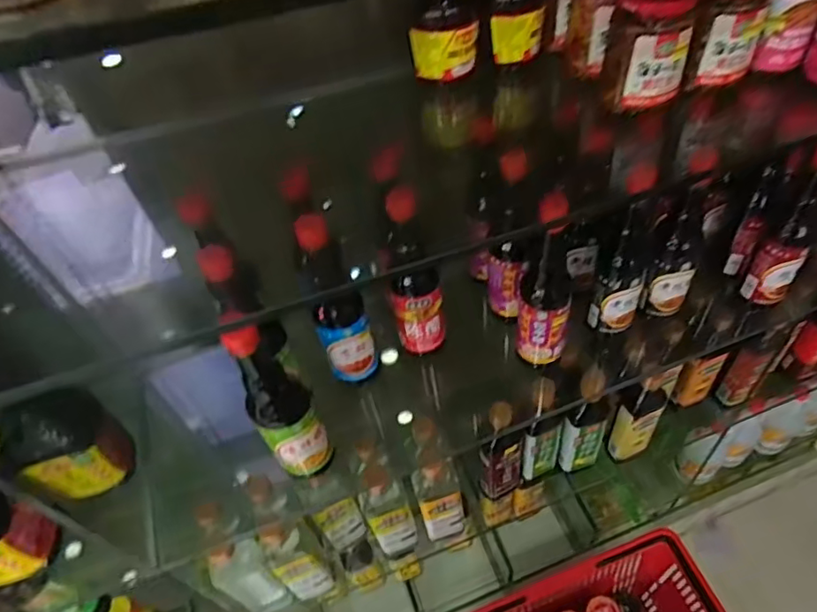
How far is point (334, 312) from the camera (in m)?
0.61
